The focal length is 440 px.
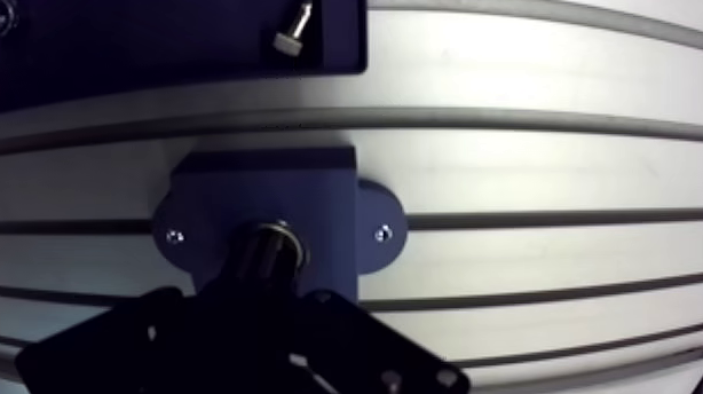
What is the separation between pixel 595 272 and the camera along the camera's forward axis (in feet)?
0.72

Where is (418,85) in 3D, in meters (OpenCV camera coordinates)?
(0.027, -0.046, 0.175)

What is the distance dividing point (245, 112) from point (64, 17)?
0.10 meters

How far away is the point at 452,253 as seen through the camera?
0.694 feet

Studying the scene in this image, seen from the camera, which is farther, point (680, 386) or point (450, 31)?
point (680, 386)

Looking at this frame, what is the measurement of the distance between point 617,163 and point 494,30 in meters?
0.09

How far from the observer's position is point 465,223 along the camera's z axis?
207 mm

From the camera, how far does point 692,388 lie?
0.26 meters

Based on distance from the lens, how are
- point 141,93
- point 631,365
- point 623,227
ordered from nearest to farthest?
1. point 141,93
2. point 623,227
3. point 631,365

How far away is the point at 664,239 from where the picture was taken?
0.693 feet

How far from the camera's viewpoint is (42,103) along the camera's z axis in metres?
0.14

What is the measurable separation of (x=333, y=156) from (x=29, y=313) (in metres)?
0.24

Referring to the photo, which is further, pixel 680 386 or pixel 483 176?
pixel 680 386

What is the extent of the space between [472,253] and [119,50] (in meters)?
0.19

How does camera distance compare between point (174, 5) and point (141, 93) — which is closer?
point (174, 5)

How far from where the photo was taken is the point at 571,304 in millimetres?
229

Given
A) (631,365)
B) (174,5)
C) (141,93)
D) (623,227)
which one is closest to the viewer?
(174,5)

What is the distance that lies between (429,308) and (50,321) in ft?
0.80

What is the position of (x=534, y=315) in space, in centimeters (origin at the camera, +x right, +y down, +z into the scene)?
(10.6, 6.8, 23.1)

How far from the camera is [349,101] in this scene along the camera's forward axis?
17.7cm

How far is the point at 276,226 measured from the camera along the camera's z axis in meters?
0.17

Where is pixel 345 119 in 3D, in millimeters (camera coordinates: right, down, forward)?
(-3, -33, 185)

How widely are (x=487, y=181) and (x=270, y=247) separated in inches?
3.96
